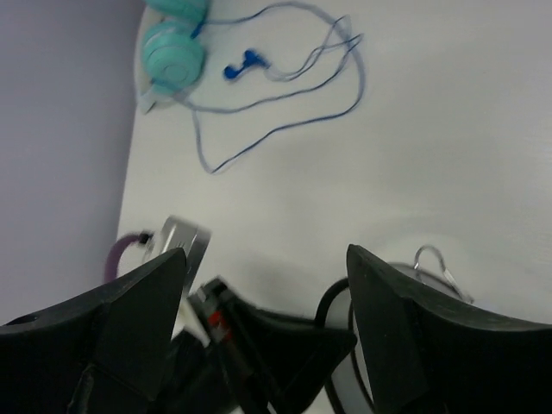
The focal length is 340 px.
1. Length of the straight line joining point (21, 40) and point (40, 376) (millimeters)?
663
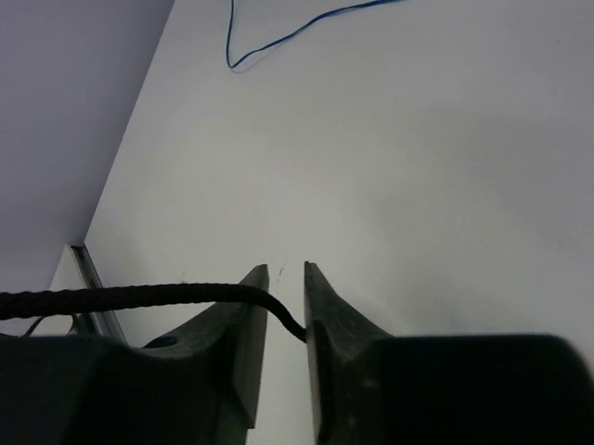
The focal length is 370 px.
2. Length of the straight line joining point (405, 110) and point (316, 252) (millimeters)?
103
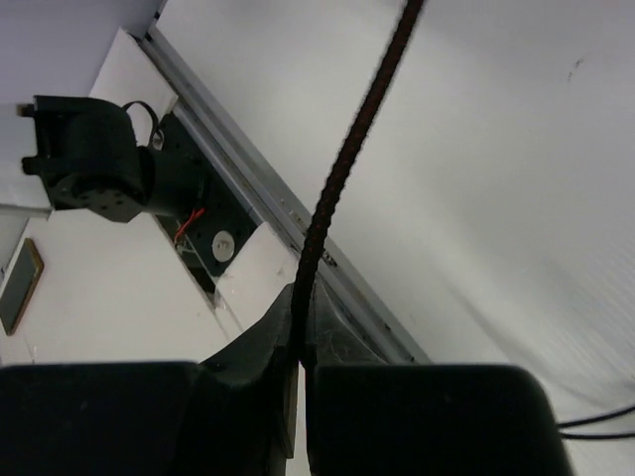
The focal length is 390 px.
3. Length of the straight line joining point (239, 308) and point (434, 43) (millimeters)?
268
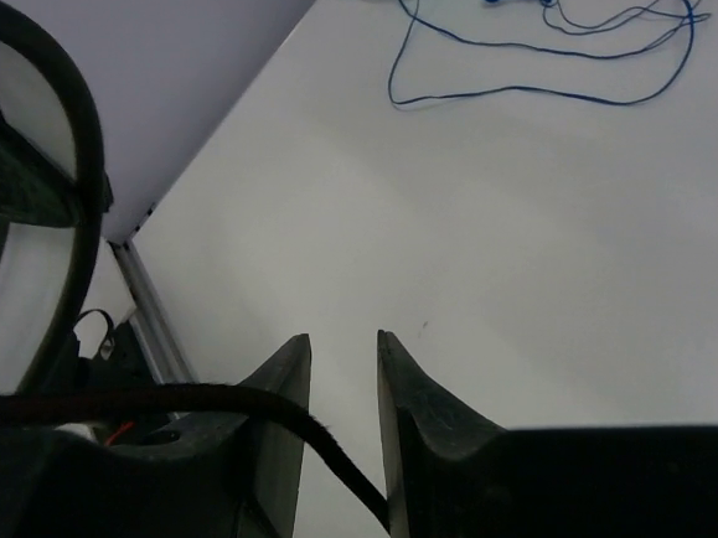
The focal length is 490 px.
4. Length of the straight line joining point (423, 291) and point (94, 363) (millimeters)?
337
